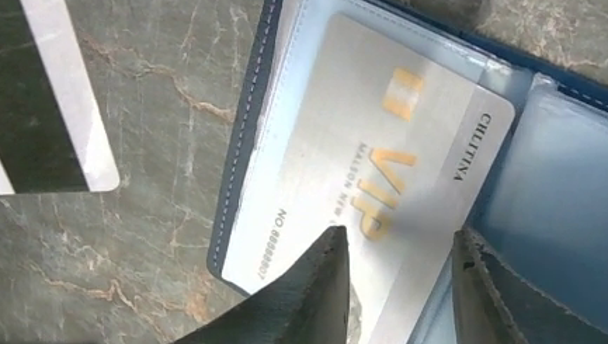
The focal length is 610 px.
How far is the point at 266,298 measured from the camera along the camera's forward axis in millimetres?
100

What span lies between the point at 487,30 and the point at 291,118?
0.060 metres

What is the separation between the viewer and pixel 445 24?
0.146 m

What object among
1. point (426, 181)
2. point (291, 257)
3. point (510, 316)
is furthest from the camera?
point (291, 257)

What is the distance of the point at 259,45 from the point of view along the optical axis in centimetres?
18.1

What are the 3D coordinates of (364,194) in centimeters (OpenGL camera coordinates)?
(1.6, -0.6, -16.0)

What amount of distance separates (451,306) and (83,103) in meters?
0.100

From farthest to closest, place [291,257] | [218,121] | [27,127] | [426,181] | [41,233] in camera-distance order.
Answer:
[41,233], [218,121], [291,257], [426,181], [27,127]

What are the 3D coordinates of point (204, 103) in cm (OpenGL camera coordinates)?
(-3.1, 2.2, -20.4)

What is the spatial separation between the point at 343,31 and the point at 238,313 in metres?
0.088

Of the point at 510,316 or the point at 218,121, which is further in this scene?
the point at 218,121

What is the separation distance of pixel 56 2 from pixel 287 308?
0.182 ft

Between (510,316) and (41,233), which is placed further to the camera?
(41,233)

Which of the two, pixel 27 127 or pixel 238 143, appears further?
pixel 238 143

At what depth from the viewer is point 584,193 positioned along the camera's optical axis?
0.419ft

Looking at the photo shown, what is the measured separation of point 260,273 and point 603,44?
4.60 inches

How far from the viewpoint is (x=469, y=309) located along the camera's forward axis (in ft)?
0.361

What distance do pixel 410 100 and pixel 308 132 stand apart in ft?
0.108

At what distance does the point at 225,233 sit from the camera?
0.668ft

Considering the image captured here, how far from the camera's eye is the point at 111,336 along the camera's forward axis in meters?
0.260

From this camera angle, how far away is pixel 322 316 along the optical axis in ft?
0.338

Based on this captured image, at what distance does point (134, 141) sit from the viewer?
0.230m

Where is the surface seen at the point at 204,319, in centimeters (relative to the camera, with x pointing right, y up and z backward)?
(-3.4, -5.2, -22.2)
